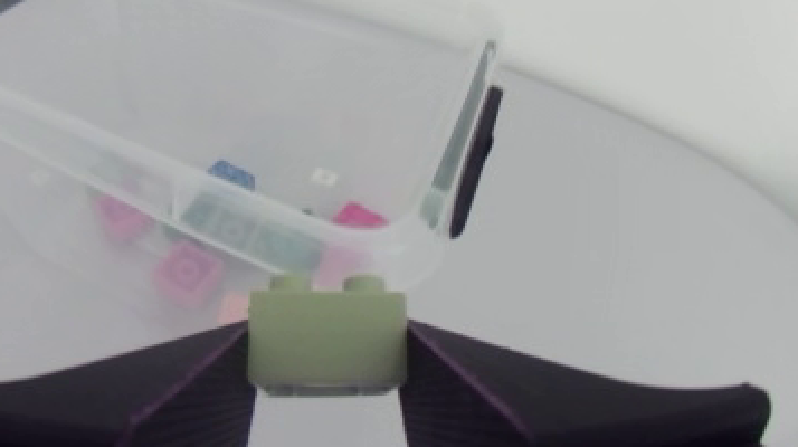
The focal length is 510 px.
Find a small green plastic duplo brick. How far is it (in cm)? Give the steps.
Position in the image: (327, 334)
Opposite edges: (327, 293), (327, 394)
Size in pixels = 394 - 293 = 101 px
True size ≈ 2.0 cm
Distance from the camera = focal length · true size / size in pixels = 510 · 2.0 / 101 = 10.1 cm
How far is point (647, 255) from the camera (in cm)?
37.6
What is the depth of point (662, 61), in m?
0.471
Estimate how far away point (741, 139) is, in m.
0.477
